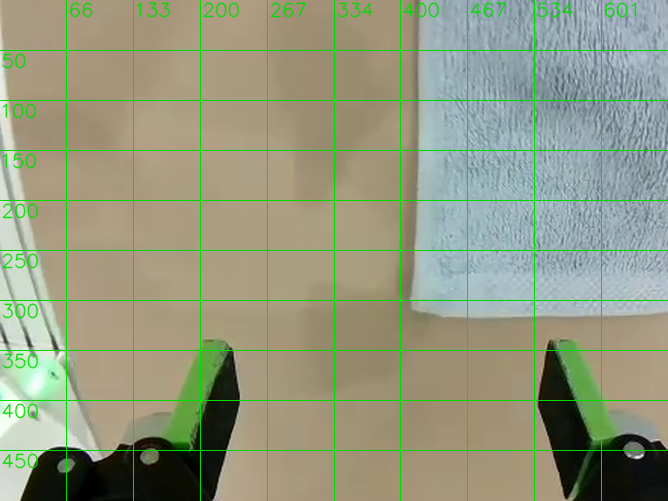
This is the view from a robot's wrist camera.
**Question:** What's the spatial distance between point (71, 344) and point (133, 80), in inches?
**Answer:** Around 5in

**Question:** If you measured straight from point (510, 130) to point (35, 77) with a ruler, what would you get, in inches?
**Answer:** Around 7in

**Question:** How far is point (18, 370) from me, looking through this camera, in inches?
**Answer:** Around 16in

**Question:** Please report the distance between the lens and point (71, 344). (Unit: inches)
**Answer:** Around 9in

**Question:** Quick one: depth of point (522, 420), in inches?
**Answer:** Around 8in

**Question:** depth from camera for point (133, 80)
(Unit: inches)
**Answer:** Around 7in

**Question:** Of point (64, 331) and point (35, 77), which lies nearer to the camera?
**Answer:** Point (35, 77)

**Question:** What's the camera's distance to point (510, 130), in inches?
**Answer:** Around 6in

